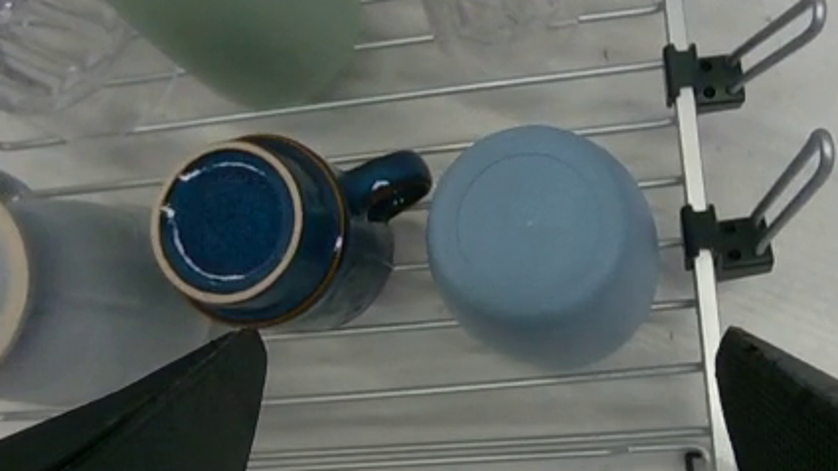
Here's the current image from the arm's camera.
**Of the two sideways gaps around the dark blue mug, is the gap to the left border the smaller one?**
Yes.

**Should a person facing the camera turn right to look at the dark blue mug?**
Yes.

